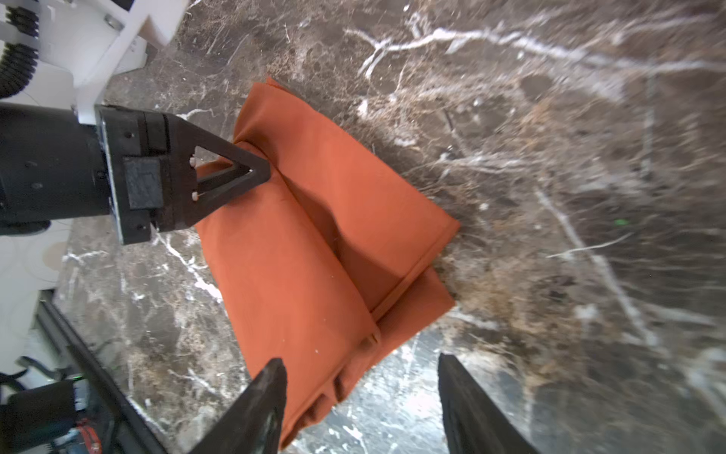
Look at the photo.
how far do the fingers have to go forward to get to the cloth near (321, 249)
about 0.081 m

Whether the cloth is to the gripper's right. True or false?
false

